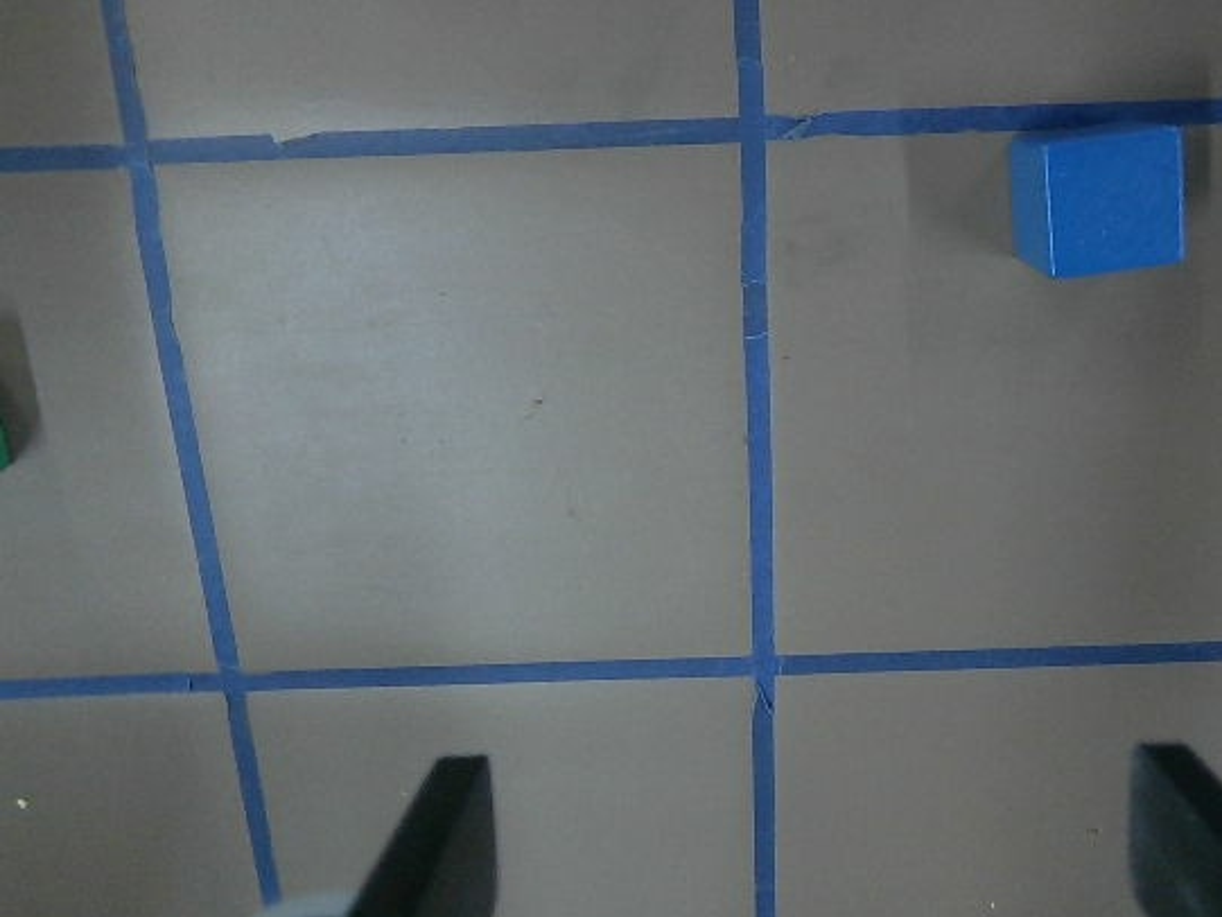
### How wide is the blue block near 1101,190 from the gripper's point of view (m)?
about 0.063 meters

